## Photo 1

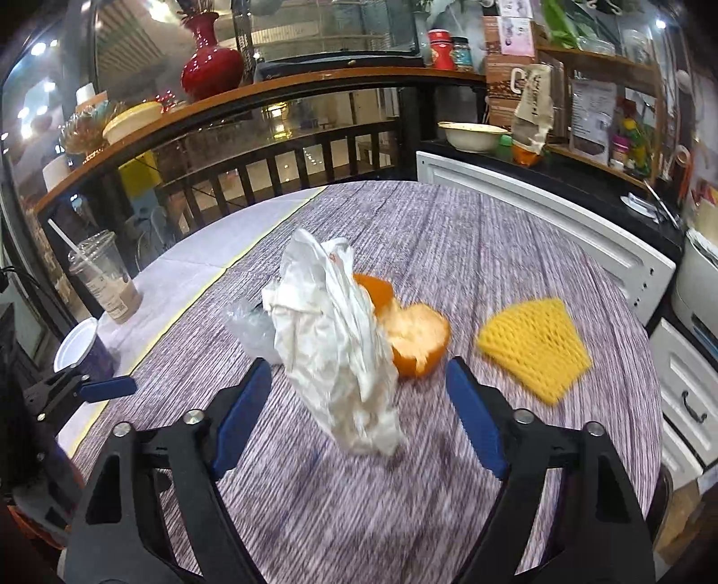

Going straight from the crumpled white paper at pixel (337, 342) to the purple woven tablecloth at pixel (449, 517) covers 0.13 m.
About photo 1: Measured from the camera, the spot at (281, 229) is 0.44 m away.
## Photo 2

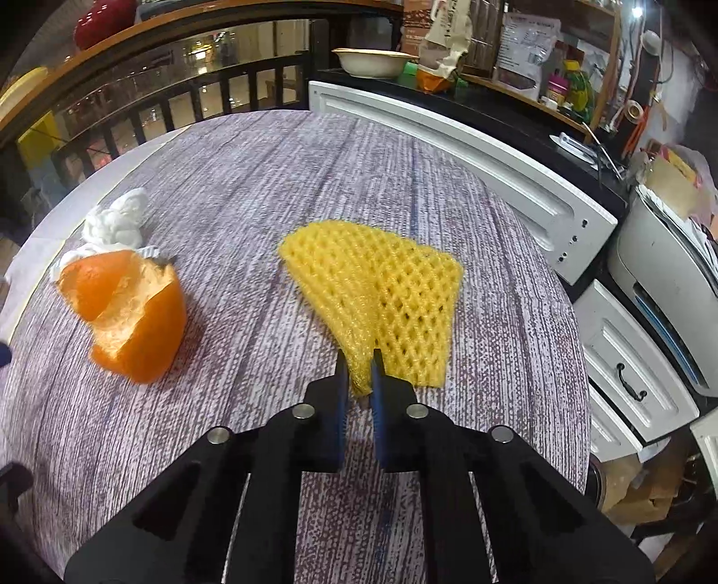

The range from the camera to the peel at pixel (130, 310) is 0.10 m.
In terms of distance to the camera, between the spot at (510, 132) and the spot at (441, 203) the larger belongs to the spot at (510, 132).
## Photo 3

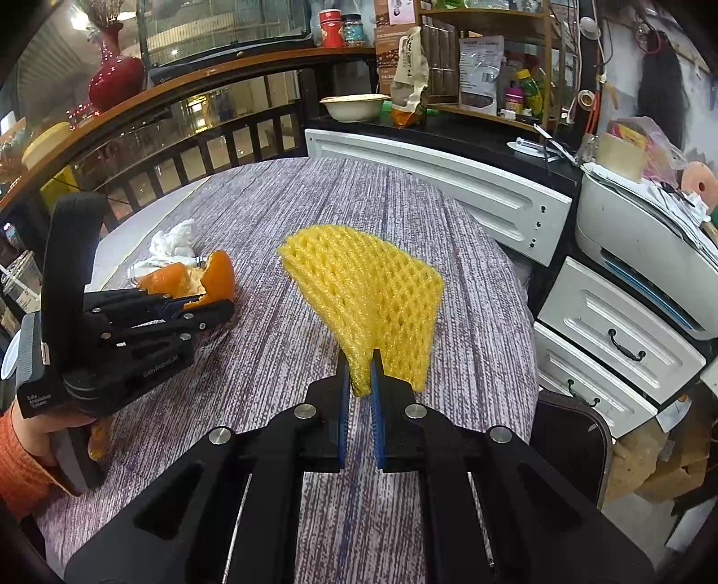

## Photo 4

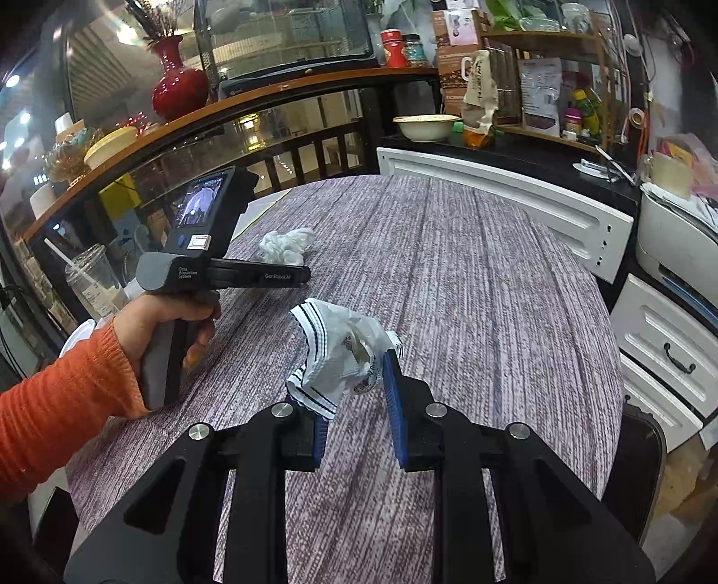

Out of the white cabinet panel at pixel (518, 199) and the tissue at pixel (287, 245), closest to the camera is the tissue.
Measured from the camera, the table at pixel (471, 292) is 0.25 m away.
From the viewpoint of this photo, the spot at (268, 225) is 0.48 m away.
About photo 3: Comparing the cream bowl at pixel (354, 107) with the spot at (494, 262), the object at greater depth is the cream bowl at pixel (354, 107).
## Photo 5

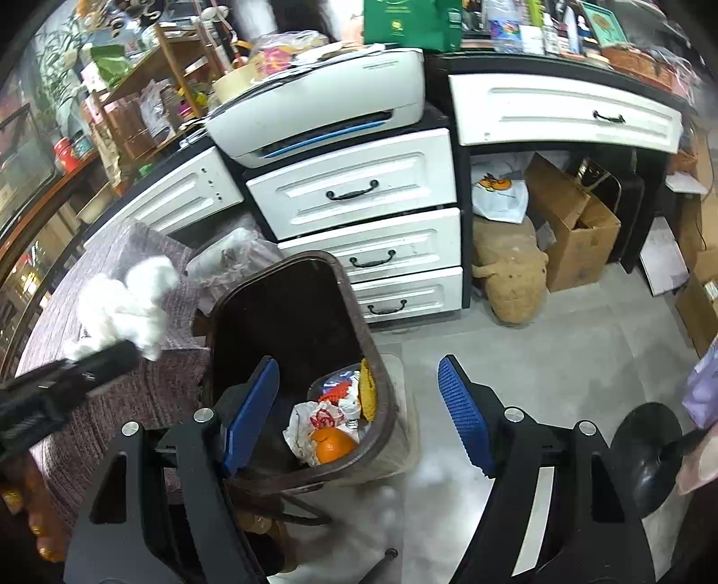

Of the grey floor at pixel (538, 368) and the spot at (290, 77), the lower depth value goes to the spot at (290, 77).
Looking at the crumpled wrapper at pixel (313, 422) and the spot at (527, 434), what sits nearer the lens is the spot at (527, 434).
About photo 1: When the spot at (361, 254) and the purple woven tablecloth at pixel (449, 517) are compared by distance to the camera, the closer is the purple woven tablecloth at pixel (449, 517).
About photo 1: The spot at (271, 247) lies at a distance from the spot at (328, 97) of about 1.15 m.
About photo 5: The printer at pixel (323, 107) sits 0.38 m from the camera.
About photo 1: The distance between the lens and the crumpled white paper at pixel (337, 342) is 0.13 m.
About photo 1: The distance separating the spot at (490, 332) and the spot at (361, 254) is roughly 0.20 m.
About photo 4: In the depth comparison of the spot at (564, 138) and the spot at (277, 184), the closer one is the spot at (564, 138).
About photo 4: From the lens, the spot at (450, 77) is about 0.69 m away.
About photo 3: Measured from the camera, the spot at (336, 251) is 0.13 m away.
